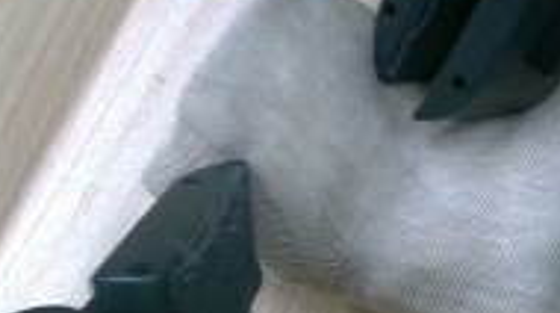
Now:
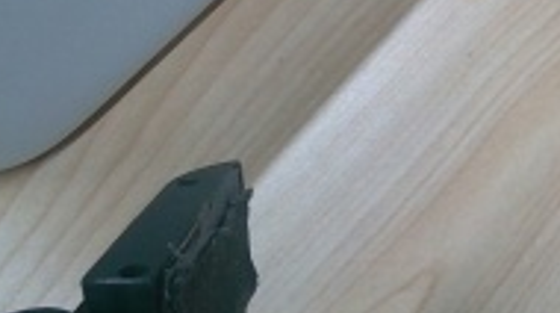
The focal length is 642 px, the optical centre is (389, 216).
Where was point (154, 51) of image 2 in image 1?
out of view
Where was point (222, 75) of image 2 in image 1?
out of view
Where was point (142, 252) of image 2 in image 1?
on the gripper
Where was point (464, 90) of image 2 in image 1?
out of view
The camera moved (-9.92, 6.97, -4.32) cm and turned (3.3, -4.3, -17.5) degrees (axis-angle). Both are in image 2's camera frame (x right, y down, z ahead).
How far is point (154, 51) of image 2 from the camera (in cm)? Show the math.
Match in image 1: out of view, so can't triangulate
Depth ≈ 16.9 cm
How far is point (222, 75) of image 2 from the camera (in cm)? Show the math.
Match in image 1: out of view, so can't triangulate
Depth ≈ 17.3 cm
